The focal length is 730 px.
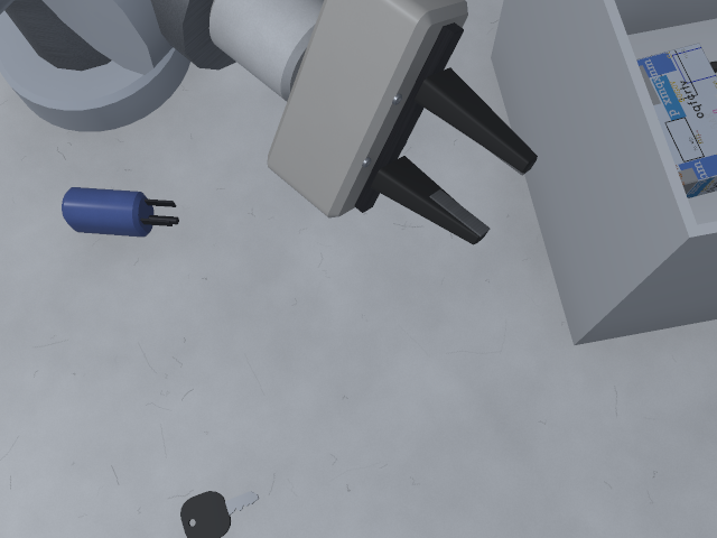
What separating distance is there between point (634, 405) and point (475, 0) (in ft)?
0.942

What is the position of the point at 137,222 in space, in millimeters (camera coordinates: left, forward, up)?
(132, 430, 28)

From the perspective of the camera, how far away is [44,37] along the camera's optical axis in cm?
42.7

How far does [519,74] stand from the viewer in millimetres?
432

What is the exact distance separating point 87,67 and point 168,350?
0.187 m

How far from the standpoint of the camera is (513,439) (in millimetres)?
408

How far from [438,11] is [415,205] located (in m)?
0.083

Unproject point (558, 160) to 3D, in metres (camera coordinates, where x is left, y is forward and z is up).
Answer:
(-0.106, 0.390, 0.058)

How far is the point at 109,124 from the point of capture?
0.472m

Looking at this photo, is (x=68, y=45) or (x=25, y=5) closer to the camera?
(x=25, y=5)

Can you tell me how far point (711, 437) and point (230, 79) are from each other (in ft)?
1.208

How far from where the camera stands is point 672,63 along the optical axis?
1.463 feet

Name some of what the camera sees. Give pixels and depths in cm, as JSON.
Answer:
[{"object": "charger", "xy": [113, 212], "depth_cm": 42.7}, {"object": "key", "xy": [212, 513], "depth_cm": 39.7}]

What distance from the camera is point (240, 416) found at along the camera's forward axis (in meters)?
0.417

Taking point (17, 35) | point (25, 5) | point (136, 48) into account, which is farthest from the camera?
point (17, 35)

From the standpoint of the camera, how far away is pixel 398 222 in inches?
17.83

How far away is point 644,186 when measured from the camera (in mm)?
292
